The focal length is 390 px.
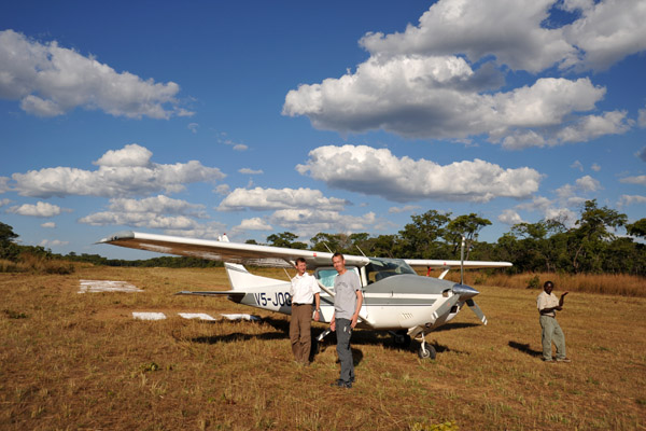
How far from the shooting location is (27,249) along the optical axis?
4116 cm

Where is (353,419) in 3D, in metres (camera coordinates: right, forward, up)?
(0.36, 4.64, -2.41)

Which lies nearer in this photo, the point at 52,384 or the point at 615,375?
the point at 52,384

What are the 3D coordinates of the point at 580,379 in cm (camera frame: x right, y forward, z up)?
(443, 676, -282)

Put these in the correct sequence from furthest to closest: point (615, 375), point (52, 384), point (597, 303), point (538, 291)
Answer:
point (538, 291) → point (597, 303) → point (615, 375) → point (52, 384)

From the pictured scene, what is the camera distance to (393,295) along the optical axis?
8219mm

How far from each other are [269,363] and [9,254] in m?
32.8

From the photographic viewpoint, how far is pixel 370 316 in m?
8.38

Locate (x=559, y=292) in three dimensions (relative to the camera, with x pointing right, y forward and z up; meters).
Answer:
(12.73, 21.20, -4.15)

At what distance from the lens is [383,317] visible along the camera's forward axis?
8.30m

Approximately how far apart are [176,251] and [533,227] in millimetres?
36137

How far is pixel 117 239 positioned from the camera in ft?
22.1

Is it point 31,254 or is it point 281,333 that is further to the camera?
point 31,254

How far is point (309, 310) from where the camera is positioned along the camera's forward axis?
7.52 metres

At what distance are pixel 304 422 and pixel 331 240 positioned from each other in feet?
209

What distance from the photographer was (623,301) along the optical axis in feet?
59.5

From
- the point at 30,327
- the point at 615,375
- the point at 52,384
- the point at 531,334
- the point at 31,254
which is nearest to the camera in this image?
the point at 52,384

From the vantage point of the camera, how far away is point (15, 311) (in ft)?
36.2

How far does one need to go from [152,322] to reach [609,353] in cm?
1115

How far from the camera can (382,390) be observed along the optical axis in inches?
227

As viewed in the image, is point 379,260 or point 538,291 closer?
point 379,260

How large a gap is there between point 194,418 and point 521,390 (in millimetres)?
4839

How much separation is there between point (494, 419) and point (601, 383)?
3139mm
